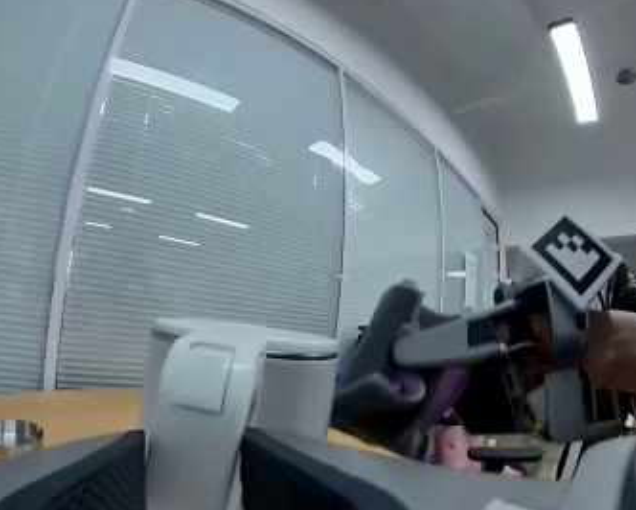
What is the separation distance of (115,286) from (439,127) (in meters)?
2.794

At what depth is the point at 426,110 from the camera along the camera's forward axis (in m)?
2.442

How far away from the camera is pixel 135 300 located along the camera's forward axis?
0.708 m

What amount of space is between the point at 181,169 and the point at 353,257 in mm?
883

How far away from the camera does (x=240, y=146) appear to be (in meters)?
1.052

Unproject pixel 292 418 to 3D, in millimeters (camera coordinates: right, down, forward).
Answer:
(-9, 89, 146)

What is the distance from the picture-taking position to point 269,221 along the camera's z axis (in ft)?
3.620

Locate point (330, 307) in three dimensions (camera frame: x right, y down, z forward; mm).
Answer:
(59, 228, 1298)

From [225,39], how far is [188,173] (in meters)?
0.695

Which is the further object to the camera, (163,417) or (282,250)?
(282,250)

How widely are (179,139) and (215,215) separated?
0.964 ft

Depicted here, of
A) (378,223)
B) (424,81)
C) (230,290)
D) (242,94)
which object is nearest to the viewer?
(230,290)

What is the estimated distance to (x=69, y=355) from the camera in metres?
0.548

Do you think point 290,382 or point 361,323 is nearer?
point 290,382

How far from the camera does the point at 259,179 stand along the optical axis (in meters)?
1.096

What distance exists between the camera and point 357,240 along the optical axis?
147.8 cm

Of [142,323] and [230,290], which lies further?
[230,290]

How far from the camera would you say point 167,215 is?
0.815m

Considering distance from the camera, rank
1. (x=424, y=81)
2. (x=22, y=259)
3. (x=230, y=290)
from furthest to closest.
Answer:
(x=424, y=81) > (x=230, y=290) > (x=22, y=259)

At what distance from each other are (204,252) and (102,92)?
2.068 ft

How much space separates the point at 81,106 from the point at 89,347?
75.5 cm

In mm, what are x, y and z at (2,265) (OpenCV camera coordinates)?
(-783, -1, 447)

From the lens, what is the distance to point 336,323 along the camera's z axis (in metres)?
1.318
